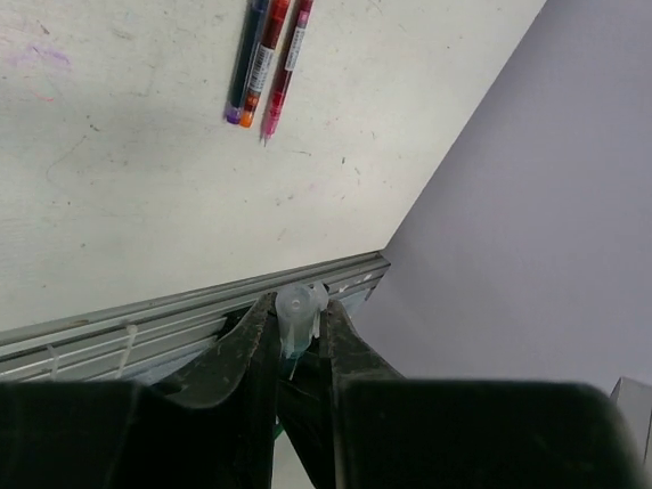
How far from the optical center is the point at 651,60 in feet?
1.91

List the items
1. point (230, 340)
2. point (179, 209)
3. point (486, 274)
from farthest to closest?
point (486, 274), point (179, 209), point (230, 340)

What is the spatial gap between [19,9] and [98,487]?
0.23 metres

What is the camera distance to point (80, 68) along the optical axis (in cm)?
22.6

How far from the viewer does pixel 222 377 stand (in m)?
0.08

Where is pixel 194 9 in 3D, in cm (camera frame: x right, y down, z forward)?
(-7.4, -13.1, 25.0)

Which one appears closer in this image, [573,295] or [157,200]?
[157,200]

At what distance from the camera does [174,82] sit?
271 millimetres

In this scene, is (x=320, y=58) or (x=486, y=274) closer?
(x=320, y=58)

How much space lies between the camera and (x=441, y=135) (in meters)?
0.63

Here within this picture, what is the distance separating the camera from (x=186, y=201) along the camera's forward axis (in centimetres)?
34.3

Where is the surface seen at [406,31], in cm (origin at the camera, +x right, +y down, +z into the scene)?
(7.3, -19.3, 41.0)

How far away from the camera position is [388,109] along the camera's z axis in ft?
1.57

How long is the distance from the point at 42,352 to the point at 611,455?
1.294ft

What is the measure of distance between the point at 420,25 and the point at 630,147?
14.93 inches

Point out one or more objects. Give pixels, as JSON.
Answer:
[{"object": "clear cap", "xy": [301, 309]}]

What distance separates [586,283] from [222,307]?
0.52m

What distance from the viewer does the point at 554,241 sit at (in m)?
0.67
